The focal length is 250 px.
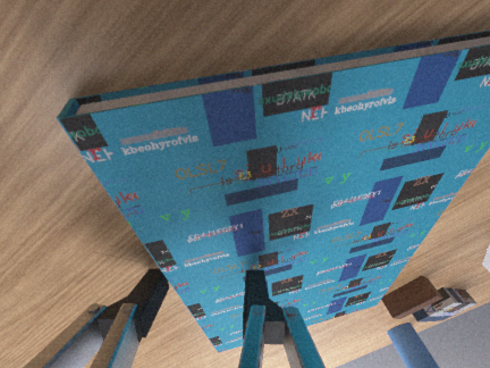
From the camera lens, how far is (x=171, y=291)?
0.542 ft

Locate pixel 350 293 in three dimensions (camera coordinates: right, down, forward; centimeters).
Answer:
(9.0, 9.4, 20.6)

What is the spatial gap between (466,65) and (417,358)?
463mm

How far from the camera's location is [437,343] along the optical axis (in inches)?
23.36

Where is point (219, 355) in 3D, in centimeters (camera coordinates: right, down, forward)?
(-3.0, 20.3, 28.7)

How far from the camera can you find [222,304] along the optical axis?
0.541ft

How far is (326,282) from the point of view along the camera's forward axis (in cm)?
17.8

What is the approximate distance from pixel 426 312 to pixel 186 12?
415mm

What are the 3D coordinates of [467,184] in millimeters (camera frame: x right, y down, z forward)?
(147, 1, 159)

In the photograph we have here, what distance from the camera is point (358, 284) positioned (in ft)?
0.643

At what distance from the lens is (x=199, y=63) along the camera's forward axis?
0.079 m

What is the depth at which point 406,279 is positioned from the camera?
0.258 metres

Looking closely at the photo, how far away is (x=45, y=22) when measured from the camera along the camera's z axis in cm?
6.5

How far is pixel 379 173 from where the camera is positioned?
0.362ft
